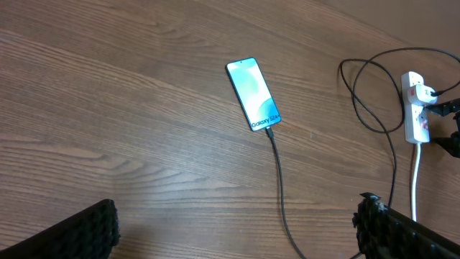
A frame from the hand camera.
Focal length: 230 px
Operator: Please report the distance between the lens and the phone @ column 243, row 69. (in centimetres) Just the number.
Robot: 50.6
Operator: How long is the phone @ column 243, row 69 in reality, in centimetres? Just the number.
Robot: 15.5
